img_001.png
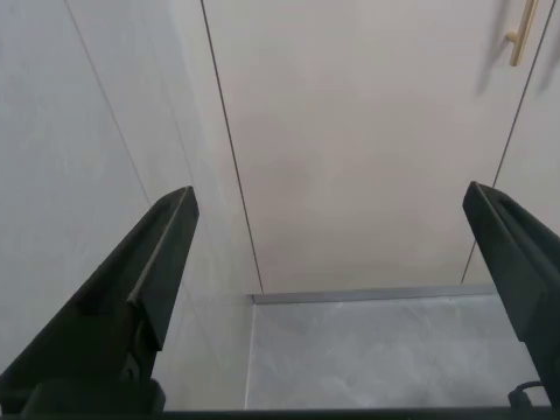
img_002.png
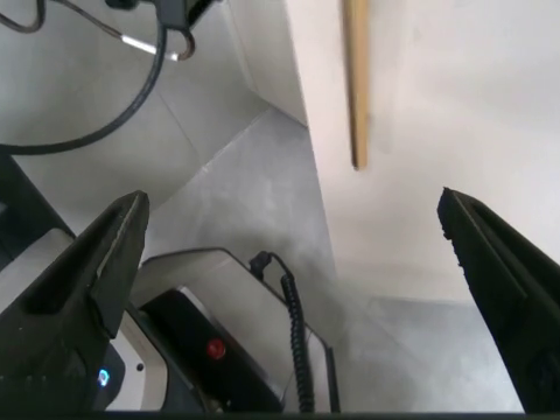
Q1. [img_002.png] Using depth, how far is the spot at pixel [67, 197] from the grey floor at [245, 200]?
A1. It comes to 40.8 cm.

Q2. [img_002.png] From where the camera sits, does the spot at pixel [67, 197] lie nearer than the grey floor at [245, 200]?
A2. yes

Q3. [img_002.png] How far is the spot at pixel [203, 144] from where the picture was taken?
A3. About 101.8 cm.

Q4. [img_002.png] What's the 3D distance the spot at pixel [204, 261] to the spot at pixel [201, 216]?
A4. 27.8 cm

